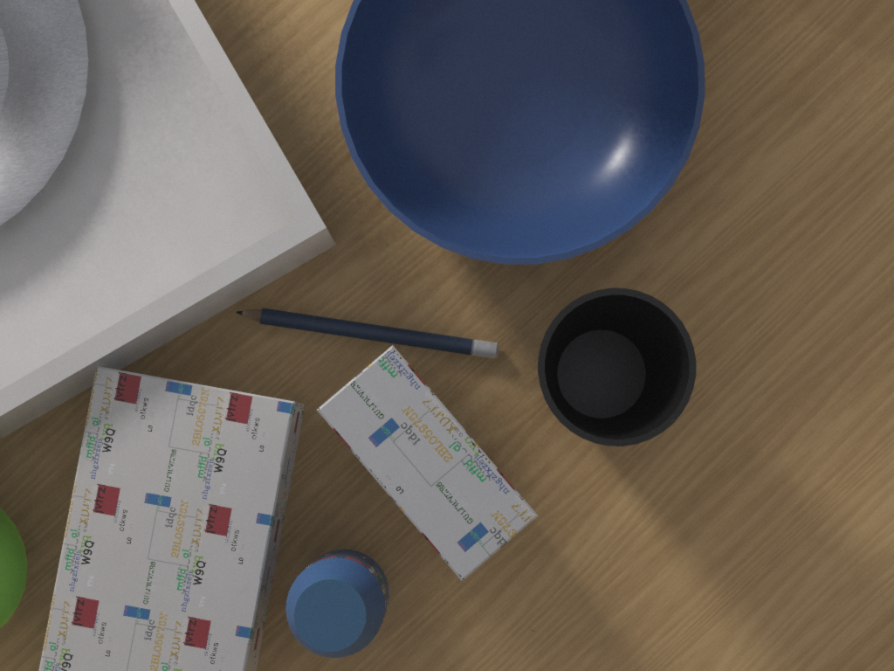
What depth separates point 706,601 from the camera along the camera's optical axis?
0.922 m

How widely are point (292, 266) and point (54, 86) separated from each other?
142mm

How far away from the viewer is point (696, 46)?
0.887 metres

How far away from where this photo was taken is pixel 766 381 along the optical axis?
36.54 inches

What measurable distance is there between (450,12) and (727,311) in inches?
7.69

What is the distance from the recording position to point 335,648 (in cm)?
80.8

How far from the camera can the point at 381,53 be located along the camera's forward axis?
91.7cm

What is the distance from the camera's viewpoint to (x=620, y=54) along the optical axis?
0.927m

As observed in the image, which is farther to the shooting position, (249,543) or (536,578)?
(536,578)

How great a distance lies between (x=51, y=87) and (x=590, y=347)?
0.284 metres

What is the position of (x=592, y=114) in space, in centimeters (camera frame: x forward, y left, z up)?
(93.1, -7.0, 10.6)

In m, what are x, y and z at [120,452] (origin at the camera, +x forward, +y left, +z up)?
(0.863, 0.145, -0.052)

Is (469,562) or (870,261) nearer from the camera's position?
(469,562)

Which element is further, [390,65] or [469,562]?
[390,65]

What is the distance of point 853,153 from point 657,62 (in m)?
0.106

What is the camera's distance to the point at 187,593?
85.9 centimetres

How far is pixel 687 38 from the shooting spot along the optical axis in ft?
2.934
